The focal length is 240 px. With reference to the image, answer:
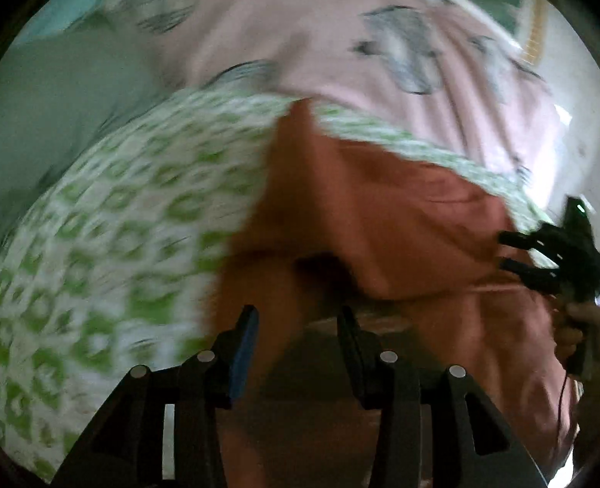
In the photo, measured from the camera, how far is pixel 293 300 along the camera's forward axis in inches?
6.57

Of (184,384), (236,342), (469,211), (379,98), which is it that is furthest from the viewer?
(379,98)

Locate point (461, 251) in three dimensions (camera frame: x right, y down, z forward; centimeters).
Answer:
(19.6, 0.8, 24.0)

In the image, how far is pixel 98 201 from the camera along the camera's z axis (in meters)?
0.183

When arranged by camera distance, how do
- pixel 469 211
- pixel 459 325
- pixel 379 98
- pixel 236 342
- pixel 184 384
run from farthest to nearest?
pixel 379 98
pixel 469 211
pixel 459 325
pixel 236 342
pixel 184 384

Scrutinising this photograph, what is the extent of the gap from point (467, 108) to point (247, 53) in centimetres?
49.0

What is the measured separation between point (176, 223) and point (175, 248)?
0.093 feet

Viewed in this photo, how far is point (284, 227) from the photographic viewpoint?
19.3 cm

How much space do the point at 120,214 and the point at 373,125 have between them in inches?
16.89

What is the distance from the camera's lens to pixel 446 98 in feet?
1.225

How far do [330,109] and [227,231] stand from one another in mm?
339

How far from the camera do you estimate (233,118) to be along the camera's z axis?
1.034 feet

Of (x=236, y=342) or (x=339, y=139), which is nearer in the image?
(x=236, y=342)

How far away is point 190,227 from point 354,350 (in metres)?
0.172

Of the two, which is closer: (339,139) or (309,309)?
(309,309)

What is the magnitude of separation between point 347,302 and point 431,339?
8.7 cm

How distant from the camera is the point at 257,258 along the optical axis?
18.2 centimetres

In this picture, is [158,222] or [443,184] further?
[443,184]

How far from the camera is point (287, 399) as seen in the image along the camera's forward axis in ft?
0.404

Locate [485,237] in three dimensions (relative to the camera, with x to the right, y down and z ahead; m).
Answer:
(0.272, -0.011, 0.267)

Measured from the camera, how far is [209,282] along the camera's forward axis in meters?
0.167

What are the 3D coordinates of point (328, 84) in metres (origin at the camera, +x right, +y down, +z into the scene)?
(0.055, -0.305, 0.375)

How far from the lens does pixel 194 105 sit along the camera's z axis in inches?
12.67
